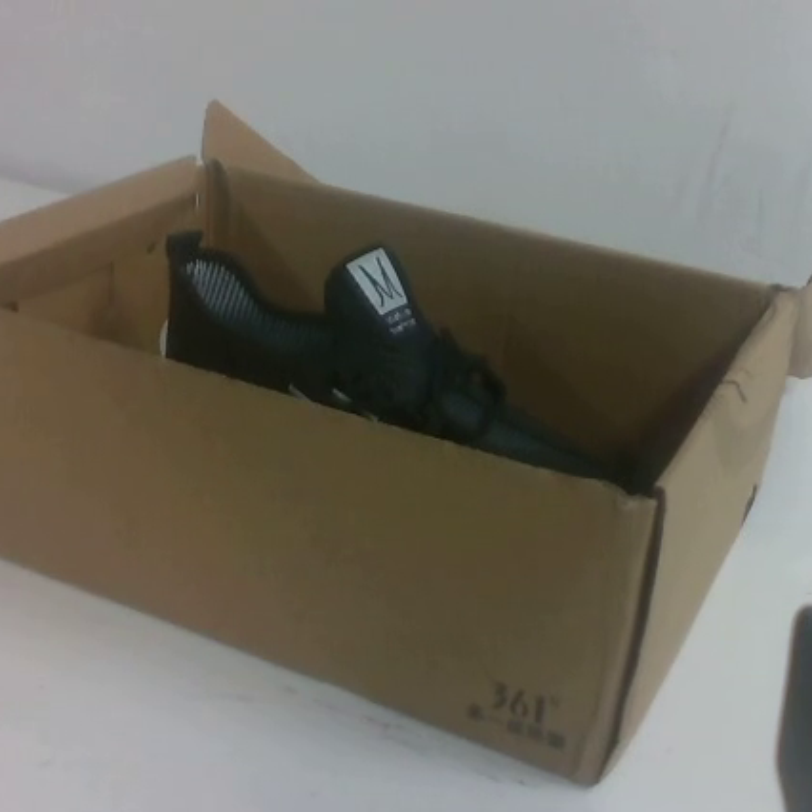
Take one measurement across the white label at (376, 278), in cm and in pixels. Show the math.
Physical size ≈ 2.7 cm
Edges: (364, 256), (393, 309)
Size in pixels = √((393 − 364)² + (309 − 256)²) = 60 px
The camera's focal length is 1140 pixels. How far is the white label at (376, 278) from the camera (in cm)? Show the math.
Depth = focal length × physical size ÷ size in pixels = 1140 × 2.7 ÷ 60 = 51.3 cm
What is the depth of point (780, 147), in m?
0.689
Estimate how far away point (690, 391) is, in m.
0.537
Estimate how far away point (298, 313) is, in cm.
53.6
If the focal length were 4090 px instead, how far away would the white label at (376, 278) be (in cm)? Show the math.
Depth = focal length × physical size ÷ size in pixels = 4090 × 2.7 ÷ 60 = 184.1 cm
